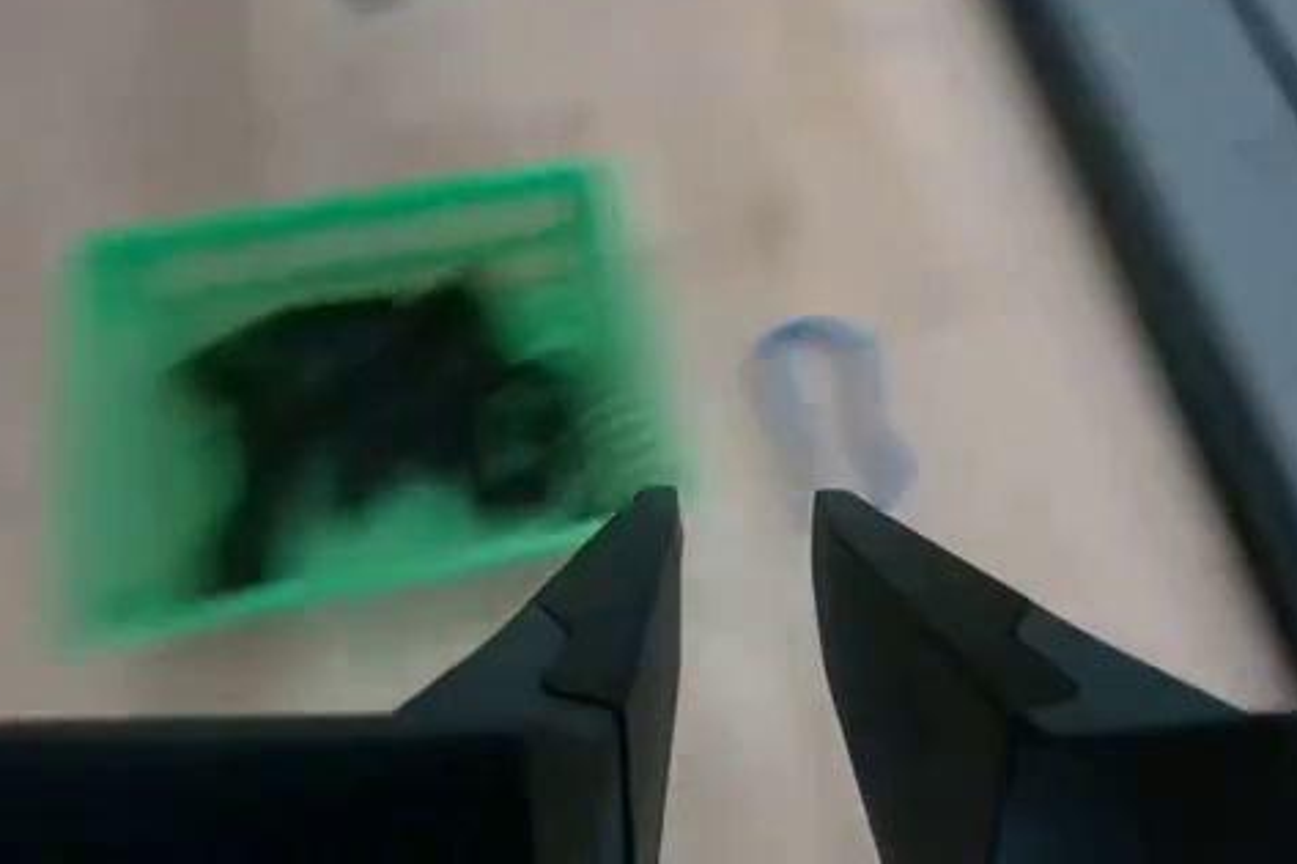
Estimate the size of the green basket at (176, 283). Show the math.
Physical span ≈ 18.9 cm
Edges: (59, 447), (654, 349)
Span in the image = √((654 - 59)² + (447 - 349)²) = 603 px
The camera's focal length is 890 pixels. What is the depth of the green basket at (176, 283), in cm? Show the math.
Depth = focal length · physical span / span in the image = 890 · 18.9 / 603 = 27.9 cm
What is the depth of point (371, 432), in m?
0.260
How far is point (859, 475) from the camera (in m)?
0.293
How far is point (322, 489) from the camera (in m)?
0.259
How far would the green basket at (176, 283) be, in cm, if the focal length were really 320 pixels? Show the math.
Depth = focal length · physical span / span in the image = 320 · 18.9 / 603 = 10.0 cm
